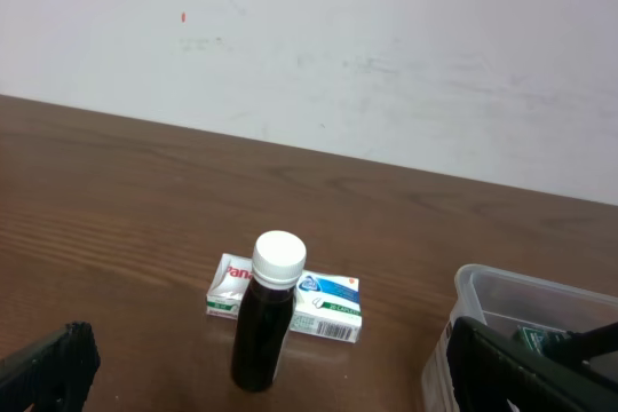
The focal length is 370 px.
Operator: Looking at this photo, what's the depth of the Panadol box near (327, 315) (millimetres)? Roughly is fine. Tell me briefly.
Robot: Approximately 281 millimetres.
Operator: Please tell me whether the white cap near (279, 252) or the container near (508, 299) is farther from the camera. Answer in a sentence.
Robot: The more distant is the container.
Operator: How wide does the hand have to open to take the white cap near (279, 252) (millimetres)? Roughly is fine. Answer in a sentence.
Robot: It measures about 28 millimetres.
